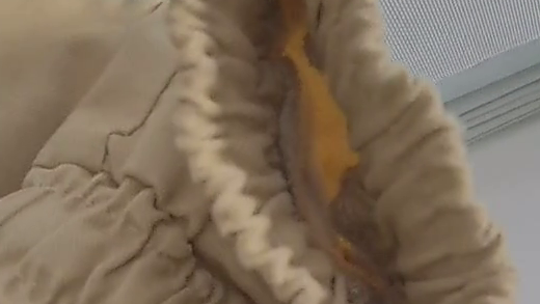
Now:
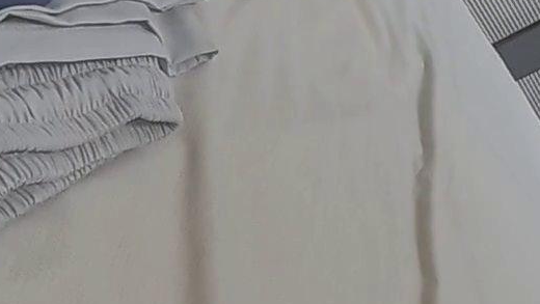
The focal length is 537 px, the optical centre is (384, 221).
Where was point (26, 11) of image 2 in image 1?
out of view
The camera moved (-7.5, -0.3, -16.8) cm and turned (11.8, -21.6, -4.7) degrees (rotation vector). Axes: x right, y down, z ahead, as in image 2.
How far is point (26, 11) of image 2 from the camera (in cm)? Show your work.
Same point in image 1: out of view, so can't triangulate
Depth by eye ~ 17.7 cm
